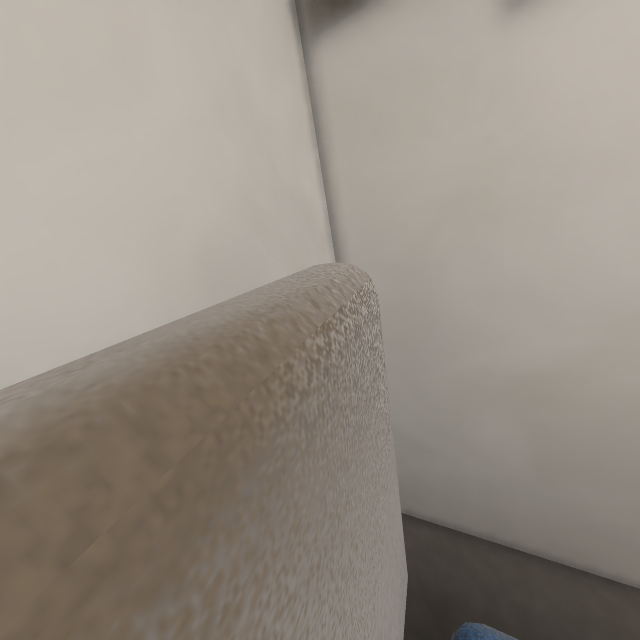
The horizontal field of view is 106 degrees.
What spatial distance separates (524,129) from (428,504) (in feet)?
3.525

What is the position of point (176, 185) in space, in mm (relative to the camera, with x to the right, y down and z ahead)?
(-153, -143, 253)

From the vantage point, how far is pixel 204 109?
28.6 cm

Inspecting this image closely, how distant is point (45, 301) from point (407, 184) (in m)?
0.596

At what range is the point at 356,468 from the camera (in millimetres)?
206

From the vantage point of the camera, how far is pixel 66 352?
0.175m

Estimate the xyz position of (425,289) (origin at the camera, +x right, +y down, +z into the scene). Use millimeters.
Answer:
(260, -75, 585)

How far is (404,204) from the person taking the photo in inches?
21.17

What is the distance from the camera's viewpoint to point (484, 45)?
0.406 m

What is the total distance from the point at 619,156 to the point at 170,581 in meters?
0.711

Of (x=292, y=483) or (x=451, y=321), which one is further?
(x=451, y=321)

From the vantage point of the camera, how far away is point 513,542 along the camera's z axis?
75.1 cm

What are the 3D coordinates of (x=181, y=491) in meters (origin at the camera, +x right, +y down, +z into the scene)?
(-0.042, 0.051, 0.071)

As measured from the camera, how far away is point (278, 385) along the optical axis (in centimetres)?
11.6

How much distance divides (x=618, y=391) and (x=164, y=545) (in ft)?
2.660

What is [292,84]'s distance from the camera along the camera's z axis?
47.0 centimetres

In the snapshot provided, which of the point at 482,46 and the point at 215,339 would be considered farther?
the point at 482,46

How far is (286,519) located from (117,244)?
243 mm

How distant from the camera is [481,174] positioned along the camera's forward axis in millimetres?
467

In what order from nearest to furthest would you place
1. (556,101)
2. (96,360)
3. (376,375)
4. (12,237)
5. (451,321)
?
(96,360), (12,237), (376,375), (556,101), (451,321)

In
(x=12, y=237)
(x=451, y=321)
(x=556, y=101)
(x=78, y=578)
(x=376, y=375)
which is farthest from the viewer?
(x=451, y=321)

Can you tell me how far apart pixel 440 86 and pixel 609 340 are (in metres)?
0.600

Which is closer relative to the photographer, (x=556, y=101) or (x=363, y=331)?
(x=363, y=331)
